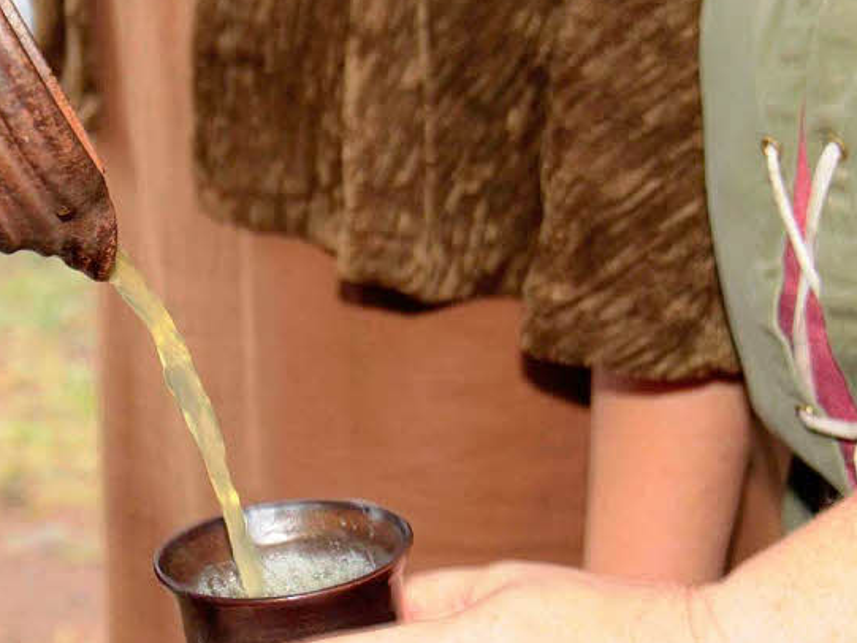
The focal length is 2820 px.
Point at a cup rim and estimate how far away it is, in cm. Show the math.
Position in the image: (295, 594)
Edges: (156, 572), (414, 534)
Size in pixels = √((414 − 156)² + (572 − 534)²) = 261 px
Real size ≈ 7.3 cm
Depth = focal length × real size / size in pixels = 2820 × 7.3 / 261 = 78.9 cm
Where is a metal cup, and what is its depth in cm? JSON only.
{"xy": [297, 607], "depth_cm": 75.3}
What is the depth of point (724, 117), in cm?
87.0
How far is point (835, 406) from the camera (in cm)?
84.4
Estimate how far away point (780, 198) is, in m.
0.835
